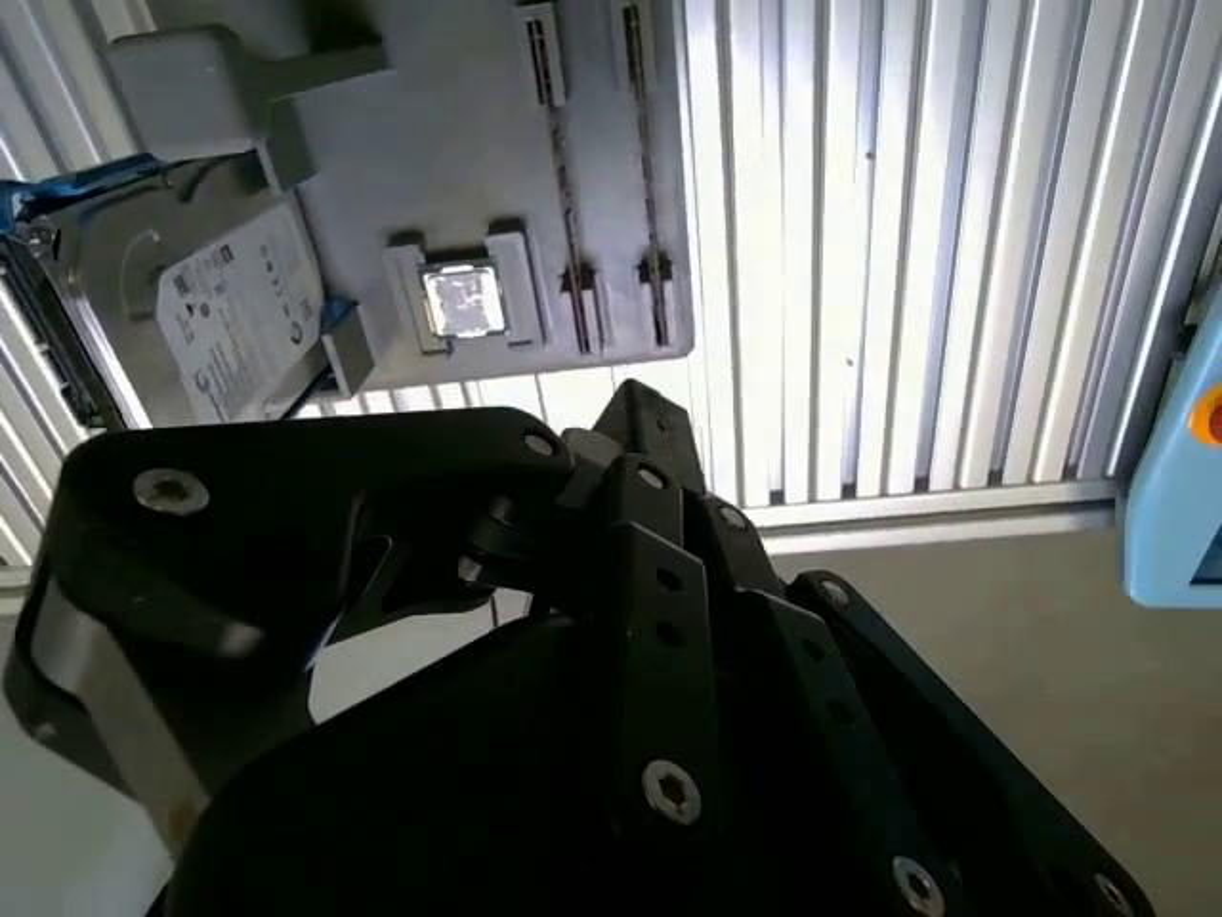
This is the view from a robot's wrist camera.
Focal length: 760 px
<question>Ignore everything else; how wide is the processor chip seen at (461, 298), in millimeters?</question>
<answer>About 34 mm.</answer>
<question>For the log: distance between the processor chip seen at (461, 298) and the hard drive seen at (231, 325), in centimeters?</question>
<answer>About 10.2 cm.</answer>
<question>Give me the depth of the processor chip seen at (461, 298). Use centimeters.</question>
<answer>About 34.7 cm.</answer>
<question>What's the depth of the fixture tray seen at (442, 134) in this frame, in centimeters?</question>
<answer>About 32.0 cm.</answer>
